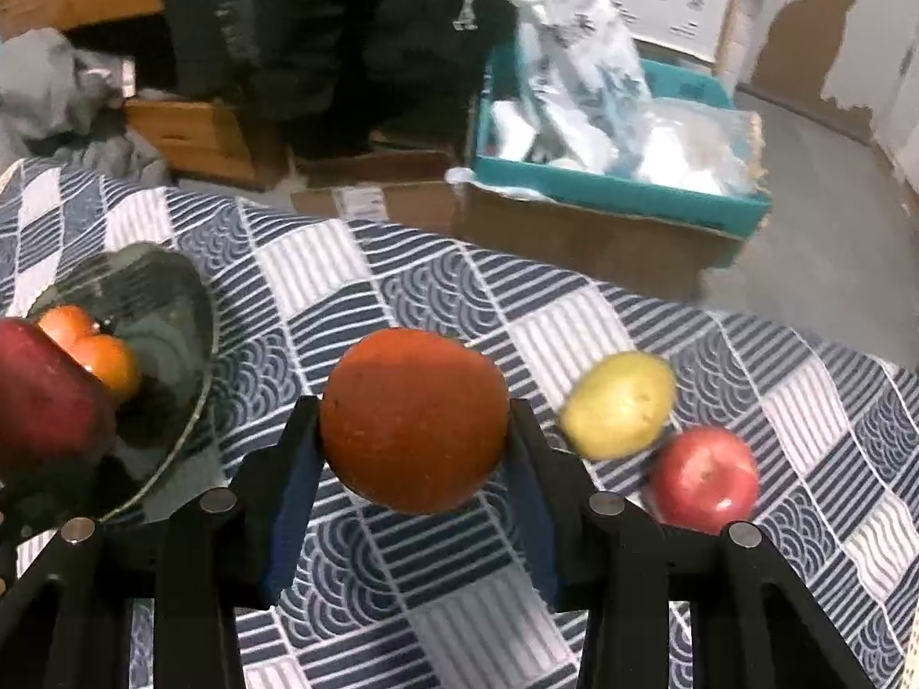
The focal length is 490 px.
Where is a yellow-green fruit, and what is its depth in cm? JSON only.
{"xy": [616, 407], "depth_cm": 25.1}
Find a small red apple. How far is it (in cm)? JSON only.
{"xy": [703, 481], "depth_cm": 22.3}
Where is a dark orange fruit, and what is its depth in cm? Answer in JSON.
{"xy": [416, 411], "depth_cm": 9.5}
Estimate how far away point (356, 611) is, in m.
0.23
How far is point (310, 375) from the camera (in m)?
0.30
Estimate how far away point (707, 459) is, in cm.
22.9
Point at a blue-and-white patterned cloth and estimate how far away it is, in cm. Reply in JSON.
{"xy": [412, 669], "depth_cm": 21.2}
